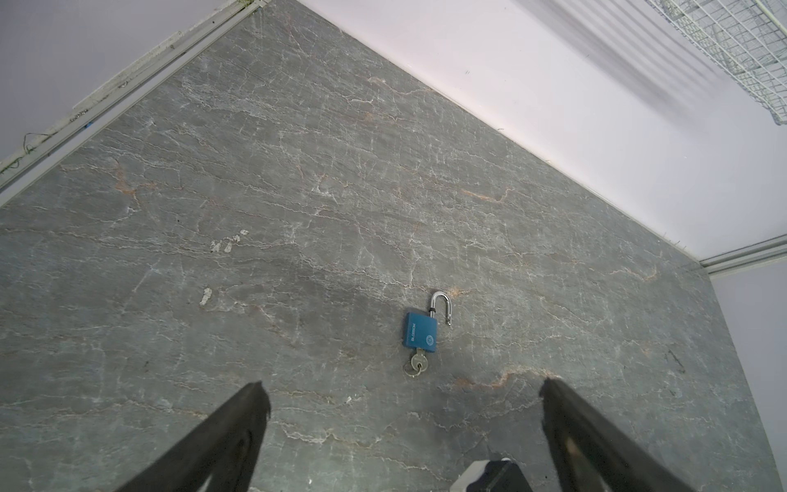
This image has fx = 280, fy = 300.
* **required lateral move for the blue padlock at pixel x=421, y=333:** Right
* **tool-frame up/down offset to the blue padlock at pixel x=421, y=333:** Down: 136 mm
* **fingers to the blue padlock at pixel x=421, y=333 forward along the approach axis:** 172 mm
